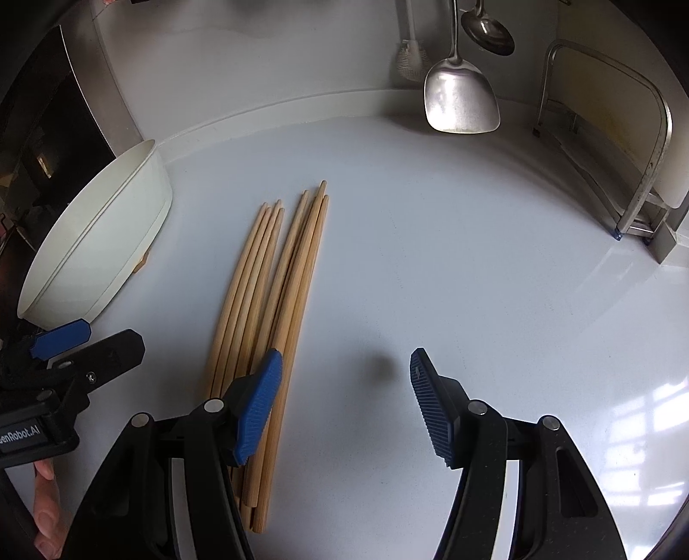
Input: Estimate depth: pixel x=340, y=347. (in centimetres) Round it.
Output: Around 14cm.
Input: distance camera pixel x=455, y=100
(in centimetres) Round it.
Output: Around 22cm.
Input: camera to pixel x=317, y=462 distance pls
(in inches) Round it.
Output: Around 4in.
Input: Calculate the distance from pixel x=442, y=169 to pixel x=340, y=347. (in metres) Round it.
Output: Around 0.19m.
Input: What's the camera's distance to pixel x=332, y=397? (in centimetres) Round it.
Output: Around 13cm.
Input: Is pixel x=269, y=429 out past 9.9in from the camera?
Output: No.
